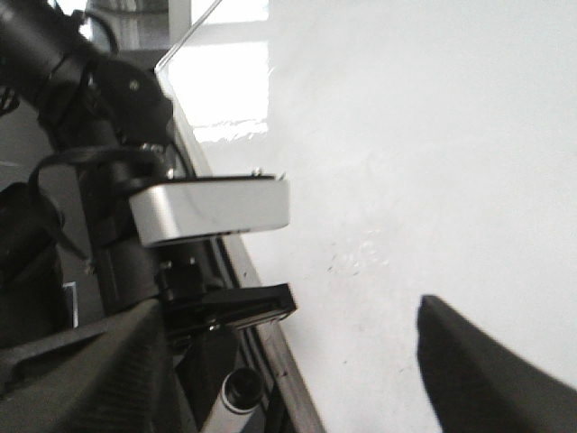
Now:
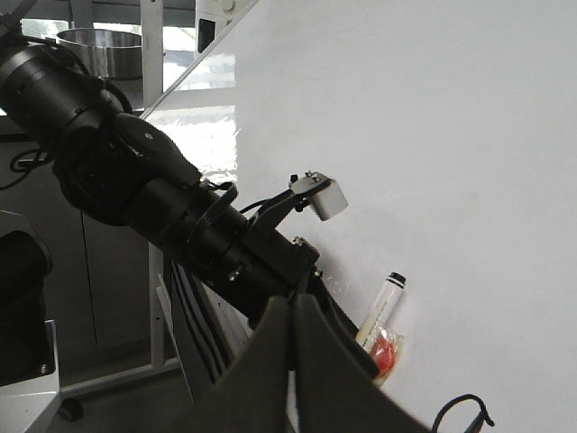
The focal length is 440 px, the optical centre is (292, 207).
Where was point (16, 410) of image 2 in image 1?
hidden
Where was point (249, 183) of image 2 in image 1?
[283, 132]
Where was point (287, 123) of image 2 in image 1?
[328, 62]
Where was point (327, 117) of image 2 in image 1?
[377, 55]
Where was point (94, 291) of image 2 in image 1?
hidden
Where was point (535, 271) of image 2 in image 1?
out of view
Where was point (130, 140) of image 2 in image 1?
moved
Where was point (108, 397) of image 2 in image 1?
hidden
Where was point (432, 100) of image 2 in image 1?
[514, 33]
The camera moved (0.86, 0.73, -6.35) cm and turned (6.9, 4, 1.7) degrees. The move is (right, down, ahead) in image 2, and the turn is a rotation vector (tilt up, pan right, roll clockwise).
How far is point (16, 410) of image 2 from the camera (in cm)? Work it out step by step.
Same point in image 1: hidden, so can't triangulate
Depth: about 45.8 cm
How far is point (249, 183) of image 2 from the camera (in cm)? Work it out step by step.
Same point in image 1: (283, 132)
Lens distortion: small
With the camera's turn undone = (283, 132) rotated by (-6.9, -4, -1.7) degrees = (251, 186)
Shift in y = 186 - 183 = 3 px, too small to triangulate
Depth: about 57.0 cm
